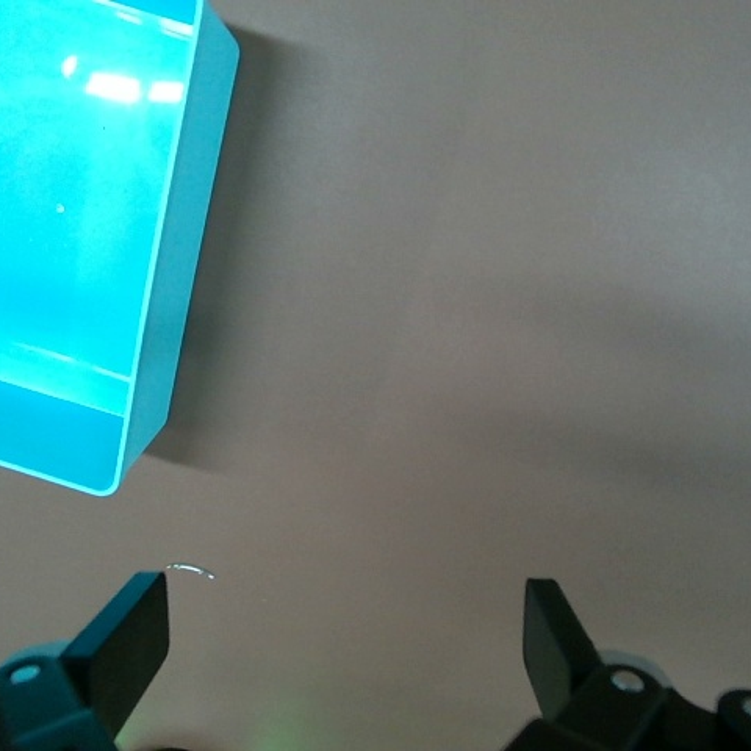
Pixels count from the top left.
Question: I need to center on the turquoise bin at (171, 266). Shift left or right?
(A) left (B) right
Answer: (A)

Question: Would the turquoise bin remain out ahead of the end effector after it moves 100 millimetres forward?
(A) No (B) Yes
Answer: (B)

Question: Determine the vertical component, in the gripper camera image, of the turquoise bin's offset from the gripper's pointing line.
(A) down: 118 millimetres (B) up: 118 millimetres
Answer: (B)

